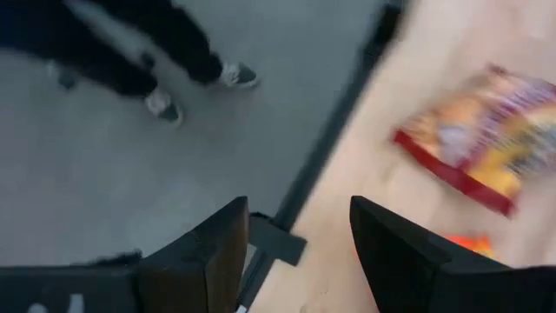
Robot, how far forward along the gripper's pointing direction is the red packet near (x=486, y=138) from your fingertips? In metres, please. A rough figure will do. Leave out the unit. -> 0.11
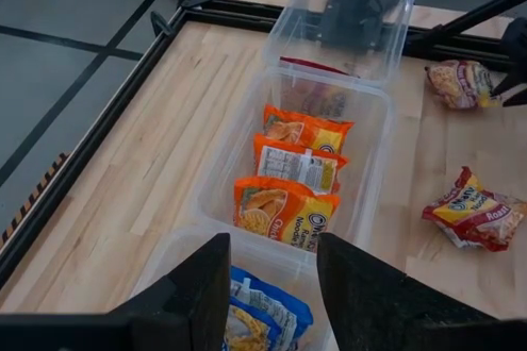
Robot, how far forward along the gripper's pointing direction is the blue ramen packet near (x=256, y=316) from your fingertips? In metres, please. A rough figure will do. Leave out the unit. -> 0.19
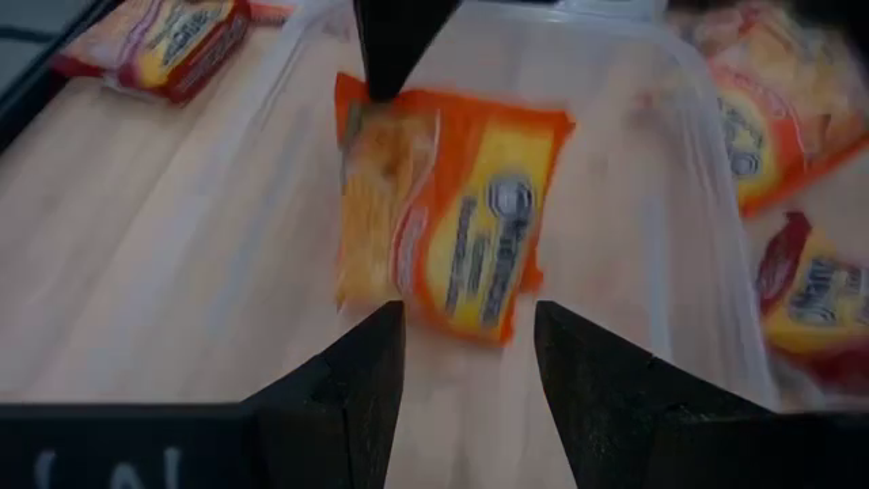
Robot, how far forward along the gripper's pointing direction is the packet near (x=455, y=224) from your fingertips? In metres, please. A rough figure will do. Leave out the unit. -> 0.10
